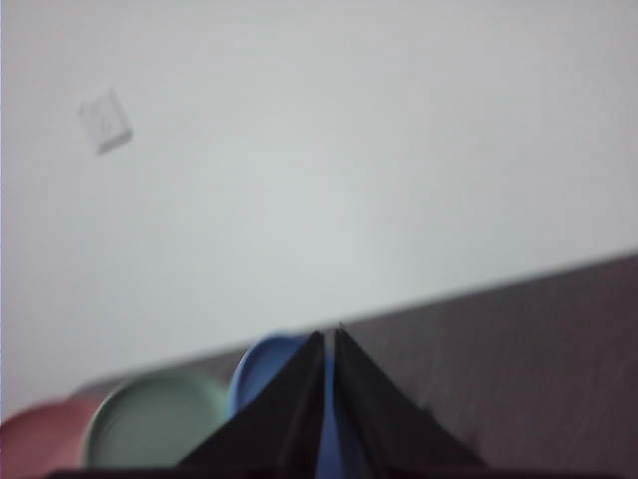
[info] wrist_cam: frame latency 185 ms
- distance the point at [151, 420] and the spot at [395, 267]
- 48.3 centimetres
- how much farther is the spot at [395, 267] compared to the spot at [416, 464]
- 73.7 centimetres
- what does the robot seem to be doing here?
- it looks like the gripper is reaching for or handling the rounded cup- or bowl-like items, though the photo alone doesn't show exactly what the task is.
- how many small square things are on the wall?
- there's one small pale square on the wall.
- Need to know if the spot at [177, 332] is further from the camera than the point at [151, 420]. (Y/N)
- Y
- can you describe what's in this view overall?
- it's a blurry, tilted view with a big pale wall above a dark brown surface. some rounded, colourful items that look like cups or bowls sit along the bottom left, and the dark gripper pokes in from the bottom edge. there's also a small pale square on the wall at the upper left.
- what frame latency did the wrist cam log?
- the wrist cam logged a frame latency of 185 ms.
